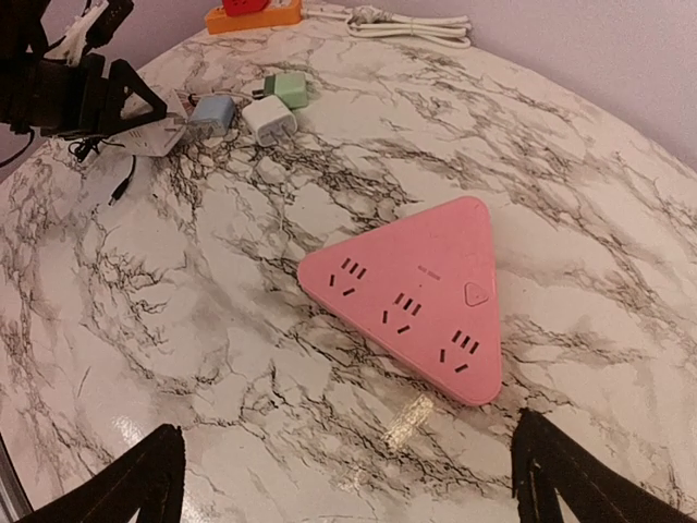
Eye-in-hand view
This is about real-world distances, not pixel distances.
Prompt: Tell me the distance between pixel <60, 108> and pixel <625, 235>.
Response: about 19.4 inches

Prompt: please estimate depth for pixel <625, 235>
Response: about 10.6 inches

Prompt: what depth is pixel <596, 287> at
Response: about 9.8 inches

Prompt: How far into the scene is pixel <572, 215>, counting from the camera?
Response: about 11.2 inches

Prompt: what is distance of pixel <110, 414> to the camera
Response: about 9.2 inches

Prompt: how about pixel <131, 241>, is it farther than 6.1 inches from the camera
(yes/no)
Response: yes

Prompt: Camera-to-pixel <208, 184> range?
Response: about 13.4 inches

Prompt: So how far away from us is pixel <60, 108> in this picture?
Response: about 9.0 inches

